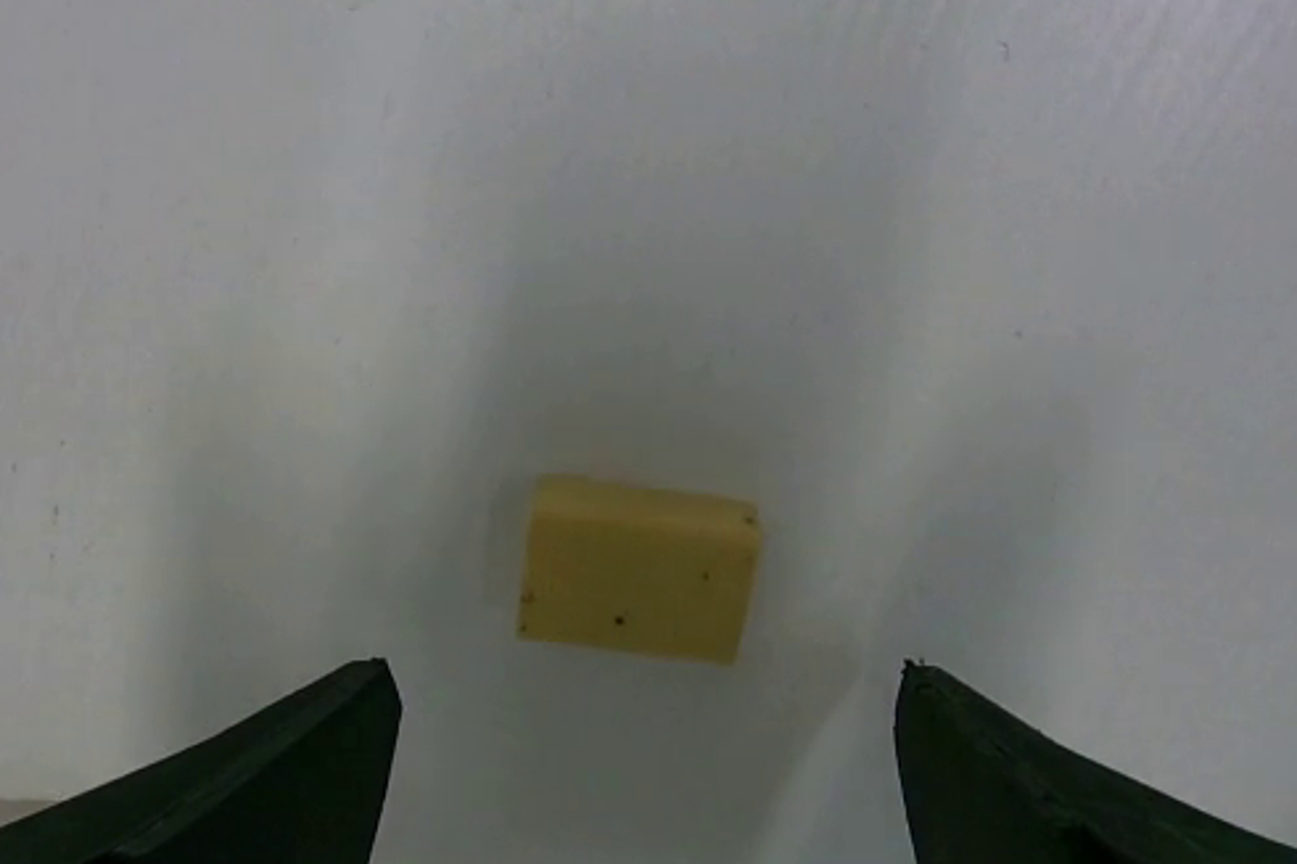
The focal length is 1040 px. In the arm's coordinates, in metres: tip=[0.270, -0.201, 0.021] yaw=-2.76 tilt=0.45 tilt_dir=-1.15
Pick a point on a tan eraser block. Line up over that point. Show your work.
Tan eraser block: at (640, 569)
Where the gripper would land: (637, 678)
Gap right in the picture ≈ 0.000 m
Gap up in the picture ≈ 0.017 m
Picture right, in the arm's axes = (cos(yaw), sin(yaw)) = (cos(-2.76), sin(-2.76)) = (-0.928, -0.372)
Picture up, in the arm's axes = (-sin(yaw), cos(yaw)) = (0.372, -0.928)
Move = gap right × picture right + gap up × picture up = 0.000 × (-0.928, -0.372) + 0.017 × (0.372, -0.928) = (0.006, -0.016) m
New position = tip + move = (0.270, -0.201) + (0.006, -0.016) = (0.276, -0.217) m
Length of the move = √(0.006² + (-0.016)²) = 0.017 m
Lined up to begin with (within 0.02 m)? 0.017 < 0.02, so yes
